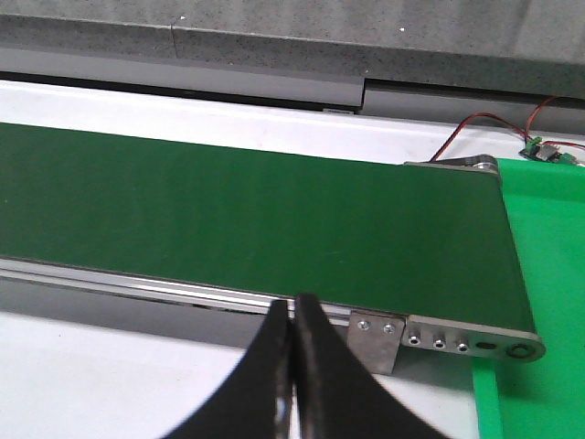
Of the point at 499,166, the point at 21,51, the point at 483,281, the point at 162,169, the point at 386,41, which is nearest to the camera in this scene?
the point at 483,281

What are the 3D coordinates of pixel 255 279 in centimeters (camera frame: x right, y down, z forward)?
(-2.7, 4.7, 30.0)

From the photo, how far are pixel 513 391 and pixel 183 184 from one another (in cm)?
28.6

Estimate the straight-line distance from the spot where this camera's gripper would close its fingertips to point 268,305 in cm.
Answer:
18.2

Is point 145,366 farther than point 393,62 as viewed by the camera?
No

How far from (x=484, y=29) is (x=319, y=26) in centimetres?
17.8

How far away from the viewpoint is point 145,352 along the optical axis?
343 millimetres

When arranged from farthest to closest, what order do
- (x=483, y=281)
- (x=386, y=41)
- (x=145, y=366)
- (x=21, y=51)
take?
1. (x=21, y=51)
2. (x=386, y=41)
3. (x=145, y=366)
4. (x=483, y=281)

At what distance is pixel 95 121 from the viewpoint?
0.540 m

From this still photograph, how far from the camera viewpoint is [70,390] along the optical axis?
0.325 m

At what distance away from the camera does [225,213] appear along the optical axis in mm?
342

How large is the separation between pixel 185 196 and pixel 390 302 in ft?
0.587

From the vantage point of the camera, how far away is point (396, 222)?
0.332m

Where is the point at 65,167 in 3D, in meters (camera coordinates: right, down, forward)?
(-0.195, -0.036, 0.382)

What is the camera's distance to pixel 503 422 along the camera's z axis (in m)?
0.294

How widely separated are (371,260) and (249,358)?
0.764ft

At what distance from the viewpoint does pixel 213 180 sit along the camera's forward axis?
369 mm

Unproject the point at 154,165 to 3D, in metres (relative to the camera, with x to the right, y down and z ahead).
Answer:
(-0.121, -0.038, 0.382)

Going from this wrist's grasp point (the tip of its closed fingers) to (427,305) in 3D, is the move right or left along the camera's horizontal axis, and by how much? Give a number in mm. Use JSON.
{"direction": "right", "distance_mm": 82}

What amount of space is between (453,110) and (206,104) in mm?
293

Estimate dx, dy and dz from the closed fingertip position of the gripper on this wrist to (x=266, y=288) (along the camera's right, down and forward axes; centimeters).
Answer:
(-2.0, 2.0, 17.8)

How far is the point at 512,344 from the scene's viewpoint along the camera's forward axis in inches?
10.53

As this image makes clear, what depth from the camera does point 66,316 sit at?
362 millimetres

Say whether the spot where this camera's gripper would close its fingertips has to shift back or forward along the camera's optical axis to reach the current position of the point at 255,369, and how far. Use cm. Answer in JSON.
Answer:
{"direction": "back", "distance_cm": 3.8}

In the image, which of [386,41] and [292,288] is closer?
[292,288]

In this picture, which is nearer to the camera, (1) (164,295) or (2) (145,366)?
(1) (164,295)

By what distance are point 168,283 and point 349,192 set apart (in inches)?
6.02
